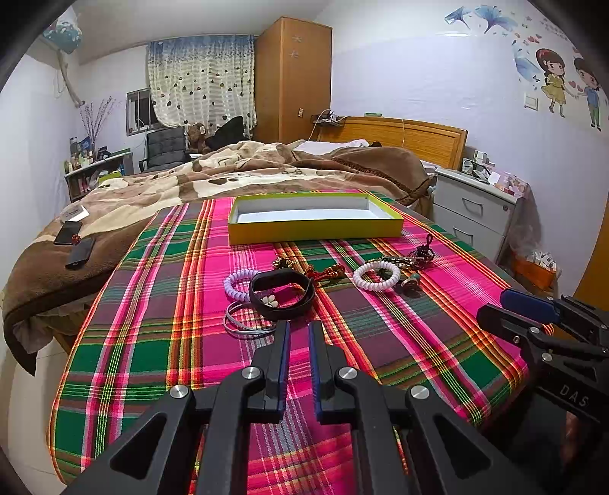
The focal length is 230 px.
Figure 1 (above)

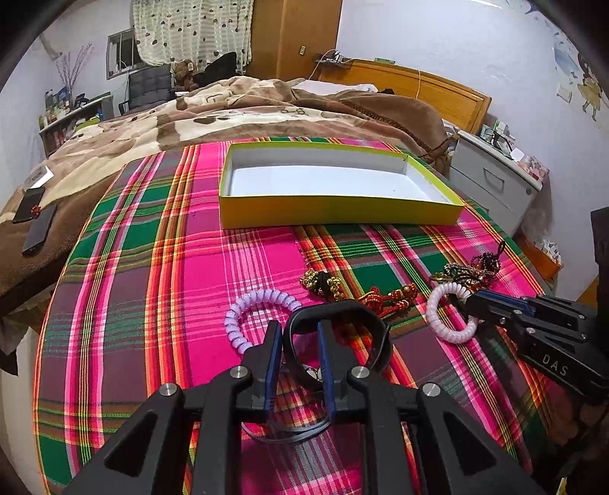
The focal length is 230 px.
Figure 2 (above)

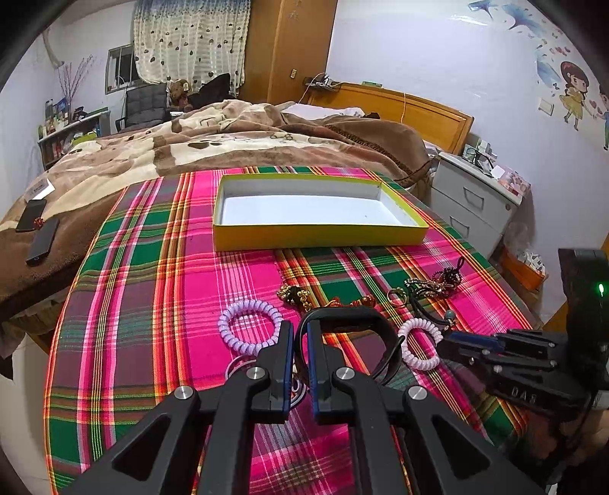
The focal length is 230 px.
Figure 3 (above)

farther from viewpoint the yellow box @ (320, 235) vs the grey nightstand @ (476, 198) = the grey nightstand
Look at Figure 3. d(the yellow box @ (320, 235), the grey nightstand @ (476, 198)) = 849 mm
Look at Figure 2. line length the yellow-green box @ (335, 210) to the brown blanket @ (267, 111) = 887 mm
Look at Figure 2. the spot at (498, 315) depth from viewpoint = 122 mm
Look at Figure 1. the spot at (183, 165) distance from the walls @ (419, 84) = 1662 mm
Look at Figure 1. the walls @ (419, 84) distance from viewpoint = 1102 mm
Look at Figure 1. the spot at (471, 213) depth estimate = 783 mm
